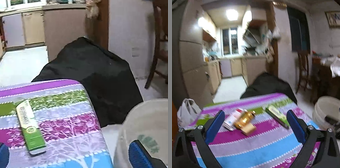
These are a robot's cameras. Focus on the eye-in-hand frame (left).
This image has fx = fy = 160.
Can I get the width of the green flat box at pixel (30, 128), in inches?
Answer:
1.4 in
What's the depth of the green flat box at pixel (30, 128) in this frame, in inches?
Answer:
12.4 in
